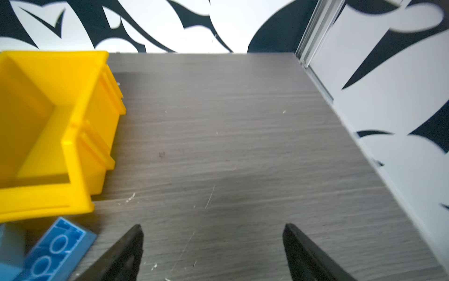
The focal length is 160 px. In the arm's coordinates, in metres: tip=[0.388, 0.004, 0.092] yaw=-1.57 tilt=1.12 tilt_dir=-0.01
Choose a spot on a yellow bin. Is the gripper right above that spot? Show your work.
Yellow bin: at (61, 104)
Where the gripper would land: (212, 248)
Offset right in the picture ~ -0.234 m
Offset up in the picture ~ 0.175 m
Picture right, in the arm's axes = (cos(yaw), sin(yaw)) = (cos(-1.57), sin(-1.57)) = (0.001, -1.000)
Picture up, in the arm's axes = (-sin(yaw), cos(yaw)) = (1.000, 0.001)
Move = offset right * picture right + offset up * picture up = -0.234 * (0.001, -1.000) + 0.175 * (1.000, 0.001) = (0.175, 0.234) m
Goal = tip + move = (0.388, 0.004) + (0.175, 0.234) = (0.563, 0.238) m
Length of the move = sqrt(0.175**2 + 0.234**2) = 0.292 m
Lined up (within 0.02 m)? 0.292 >= 0.02, so no
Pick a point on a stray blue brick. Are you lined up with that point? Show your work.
Stray blue brick: at (53, 258)
Where the gripper would land: (212, 248)
Offset right in the picture ~ -0.141 m
Offset up in the picture ~ -0.009 m
Picture right, in the arm's axes = (cos(yaw), sin(yaw)) = (cos(-1.57), sin(-1.57)) = (0.001, -1.000)
Picture up, in the arm's axes = (-sin(yaw), cos(yaw)) = (1.000, 0.001)
Move = offset right * picture right + offset up * picture up = -0.141 * (0.001, -1.000) + (-0.009) * (1.000, 0.001) = (-0.009, 0.141) m
Goal = tip + move = (0.388, 0.004) + (-0.009, 0.141) = (0.379, 0.145) m
Length of the move = sqrt((-0.009)**2 + 0.141**2) = 0.141 m
Lined up (within 0.02 m)? 0.141 >= 0.02, so no
